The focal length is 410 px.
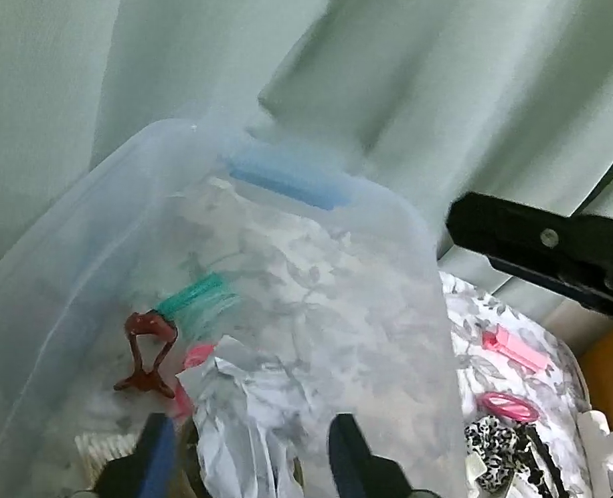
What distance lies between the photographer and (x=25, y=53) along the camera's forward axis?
17.8 centimetres

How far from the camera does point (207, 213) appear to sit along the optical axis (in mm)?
482

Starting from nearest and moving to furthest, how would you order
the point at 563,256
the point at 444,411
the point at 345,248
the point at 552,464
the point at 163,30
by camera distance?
the point at 563,256
the point at 444,411
the point at 163,30
the point at 552,464
the point at 345,248

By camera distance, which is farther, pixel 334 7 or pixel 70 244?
pixel 334 7

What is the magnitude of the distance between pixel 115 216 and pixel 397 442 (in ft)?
0.968

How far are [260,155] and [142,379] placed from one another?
0.189 m

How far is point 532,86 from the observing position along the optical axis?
16.03 inches

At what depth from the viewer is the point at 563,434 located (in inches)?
16.72

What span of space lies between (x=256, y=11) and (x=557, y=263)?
13.94 inches

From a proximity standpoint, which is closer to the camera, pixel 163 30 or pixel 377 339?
pixel 163 30

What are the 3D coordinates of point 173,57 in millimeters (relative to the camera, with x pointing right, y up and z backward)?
(-118, 188, -349)

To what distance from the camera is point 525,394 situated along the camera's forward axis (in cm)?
45.2

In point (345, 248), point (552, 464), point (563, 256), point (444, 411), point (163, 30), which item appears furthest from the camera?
point (345, 248)

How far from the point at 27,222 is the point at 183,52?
0.210 meters

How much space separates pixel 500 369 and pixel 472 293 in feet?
0.408

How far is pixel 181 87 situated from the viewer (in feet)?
1.220

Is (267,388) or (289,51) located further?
(289,51)

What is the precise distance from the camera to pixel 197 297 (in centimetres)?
31.5

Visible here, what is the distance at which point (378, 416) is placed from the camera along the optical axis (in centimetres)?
34.6

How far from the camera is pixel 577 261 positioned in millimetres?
89

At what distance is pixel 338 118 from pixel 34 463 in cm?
44.9

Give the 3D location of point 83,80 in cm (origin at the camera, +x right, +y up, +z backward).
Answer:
(-14.7, 12.5, -23.9)

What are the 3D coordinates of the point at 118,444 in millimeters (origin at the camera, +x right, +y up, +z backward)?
(-119, -123, -221)
